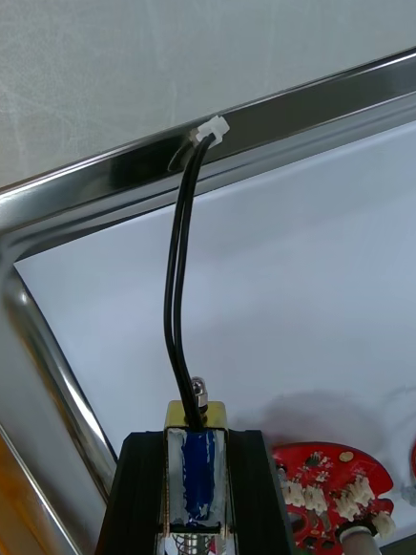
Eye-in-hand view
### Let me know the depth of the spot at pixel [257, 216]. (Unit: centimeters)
The spot at pixel [257, 216] sits about 13.9 centimeters away.

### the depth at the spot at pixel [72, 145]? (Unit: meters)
Close to 0.124 meters.

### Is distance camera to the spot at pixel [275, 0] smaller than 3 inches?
No

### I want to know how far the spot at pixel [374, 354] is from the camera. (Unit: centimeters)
The depth is 16.5 centimeters.

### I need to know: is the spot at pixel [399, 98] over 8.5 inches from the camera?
No

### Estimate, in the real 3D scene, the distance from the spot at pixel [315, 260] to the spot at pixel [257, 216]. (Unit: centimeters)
Somewhere around 3.0 centimeters.

